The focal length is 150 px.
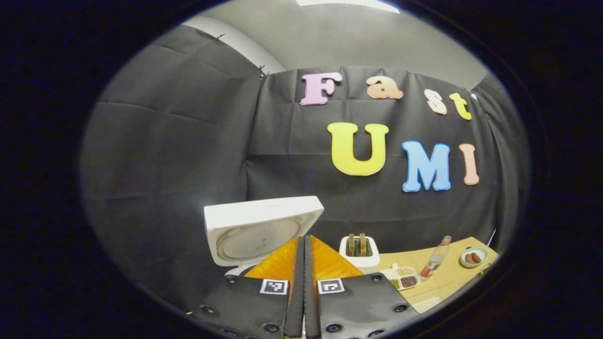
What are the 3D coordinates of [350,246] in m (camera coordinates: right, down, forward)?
(0.167, 0.304, 0.457)

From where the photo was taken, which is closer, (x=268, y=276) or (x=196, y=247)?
(x=268, y=276)

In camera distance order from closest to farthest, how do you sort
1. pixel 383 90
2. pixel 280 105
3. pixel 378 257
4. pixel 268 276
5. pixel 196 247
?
pixel 268 276 < pixel 378 257 < pixel 196 247 < pixel 383 90 < pixel 280 105

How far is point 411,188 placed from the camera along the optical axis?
653 mm

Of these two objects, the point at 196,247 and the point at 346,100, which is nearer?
the point at 196,247

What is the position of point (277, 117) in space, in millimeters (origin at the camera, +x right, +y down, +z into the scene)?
(-176, -424, 960)

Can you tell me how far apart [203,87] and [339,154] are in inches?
34.85

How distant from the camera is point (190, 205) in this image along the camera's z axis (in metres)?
0.571

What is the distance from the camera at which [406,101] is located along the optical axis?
705 millimetres

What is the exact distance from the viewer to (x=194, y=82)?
49.7cm

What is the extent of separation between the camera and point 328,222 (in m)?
0.752

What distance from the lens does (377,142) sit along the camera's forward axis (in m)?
0.737

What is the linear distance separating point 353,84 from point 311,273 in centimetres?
114.7

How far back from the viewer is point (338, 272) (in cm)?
7.6

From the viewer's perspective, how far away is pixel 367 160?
2.464 ft

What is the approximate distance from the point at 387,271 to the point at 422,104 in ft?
3.601

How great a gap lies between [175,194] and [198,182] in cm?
15.2

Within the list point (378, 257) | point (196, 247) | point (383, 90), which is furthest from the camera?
point (383, 90)

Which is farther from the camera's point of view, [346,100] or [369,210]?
[346,100]

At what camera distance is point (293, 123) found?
0.915m

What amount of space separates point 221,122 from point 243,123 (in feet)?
0.612

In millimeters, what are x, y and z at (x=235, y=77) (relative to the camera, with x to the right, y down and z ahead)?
(-476, -743, 779)

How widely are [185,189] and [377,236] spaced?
101.6cm
